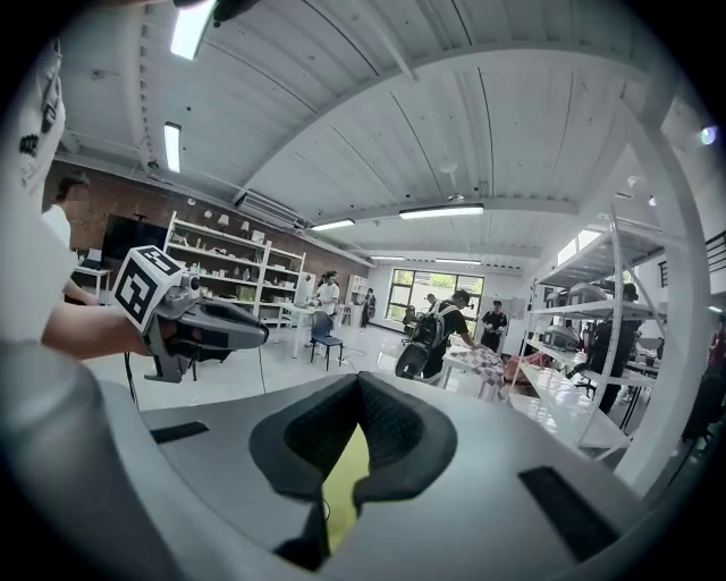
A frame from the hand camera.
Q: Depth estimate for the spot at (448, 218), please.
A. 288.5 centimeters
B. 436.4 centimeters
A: A. 288.5 centimeters
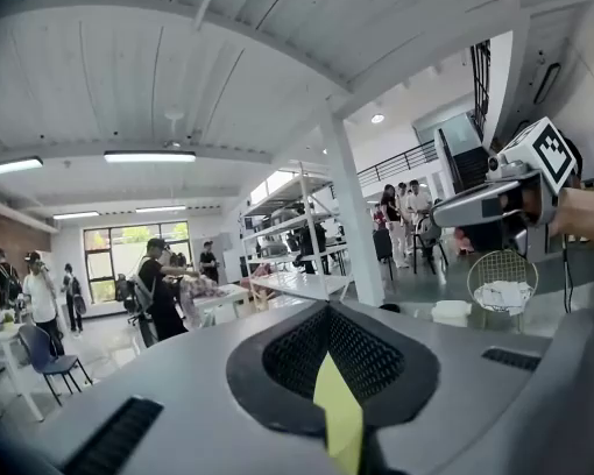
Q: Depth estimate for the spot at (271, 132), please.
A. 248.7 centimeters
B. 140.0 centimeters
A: A. 248.7 centimeters
